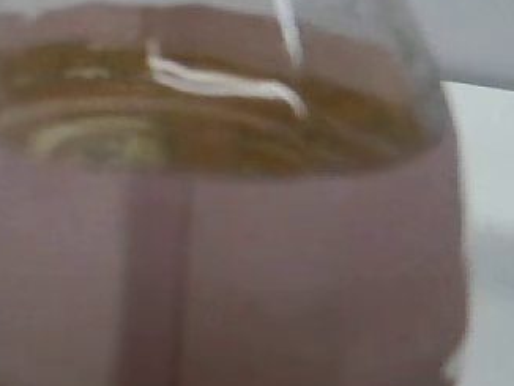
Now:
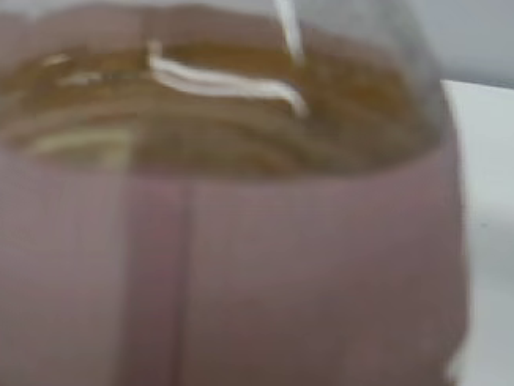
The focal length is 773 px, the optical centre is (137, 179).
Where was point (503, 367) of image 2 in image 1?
[500, 371]
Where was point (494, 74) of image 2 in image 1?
[495, 76]
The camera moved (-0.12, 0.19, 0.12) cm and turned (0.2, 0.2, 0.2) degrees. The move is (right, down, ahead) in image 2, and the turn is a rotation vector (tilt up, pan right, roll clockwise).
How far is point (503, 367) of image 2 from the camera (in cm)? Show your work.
Same point in image 1: (500, 371)
Lens distortion: small
Without the rotation = (500, 371) rotated by (-0.2, -0.2, -0.2) degrees = (498, 372)
Shift in x = 498 - 503 = -5 px, too small to triangulate
Depth by eye ≈ 28.5 cm
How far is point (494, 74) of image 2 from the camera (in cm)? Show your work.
Same point in image 1: (495, 76)
Lens distortion: small
Without the rotation = (495, 76) rotated by (-0.2, -0.2, -0.2) degrees = (491, 78)
Shift in y = 78 - 74 = 4 px, too small to triangulate
Depth by eye ≈ 55.3 cm
